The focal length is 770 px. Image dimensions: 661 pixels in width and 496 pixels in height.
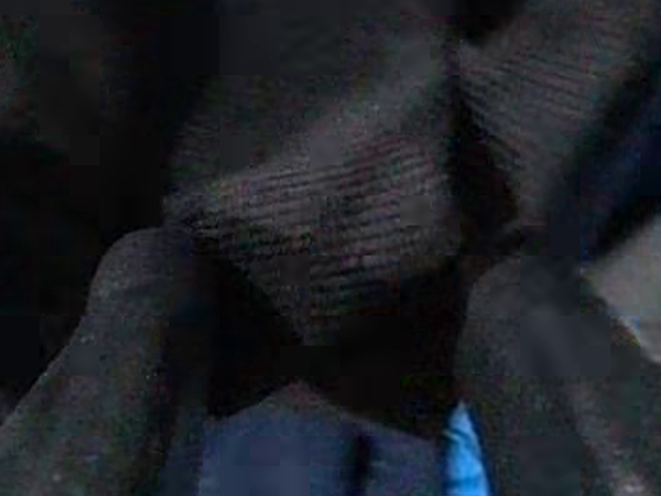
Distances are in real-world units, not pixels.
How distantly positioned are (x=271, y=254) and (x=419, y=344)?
21mm

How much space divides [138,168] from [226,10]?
2.7 cm

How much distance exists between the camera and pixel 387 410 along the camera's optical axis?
3.86 inches

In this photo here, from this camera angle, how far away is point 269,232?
0.305 feet

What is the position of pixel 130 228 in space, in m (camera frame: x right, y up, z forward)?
(-0.029, 0.003, 0.108)

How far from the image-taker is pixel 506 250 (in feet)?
0.286

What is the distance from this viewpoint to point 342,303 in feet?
0.299

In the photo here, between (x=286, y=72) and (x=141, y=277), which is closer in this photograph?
(x=141, y=277)

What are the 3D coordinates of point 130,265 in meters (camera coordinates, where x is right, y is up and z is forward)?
(-0.022, -0.002, 0.080)

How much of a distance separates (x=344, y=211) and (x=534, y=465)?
36 mm

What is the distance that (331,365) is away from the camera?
0.094 m

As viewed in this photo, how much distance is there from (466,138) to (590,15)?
0.081 feet

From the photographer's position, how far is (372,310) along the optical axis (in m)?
0.092

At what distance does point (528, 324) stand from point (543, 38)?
45mm

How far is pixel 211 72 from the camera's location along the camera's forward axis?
0.358 ft

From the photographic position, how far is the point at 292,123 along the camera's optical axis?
0.337ft

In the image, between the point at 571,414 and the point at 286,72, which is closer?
the point at 571,414

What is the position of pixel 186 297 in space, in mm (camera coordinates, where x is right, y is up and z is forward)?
(-15, -5, 77)

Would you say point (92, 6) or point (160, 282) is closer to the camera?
point (160, 282)

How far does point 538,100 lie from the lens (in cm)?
10.0
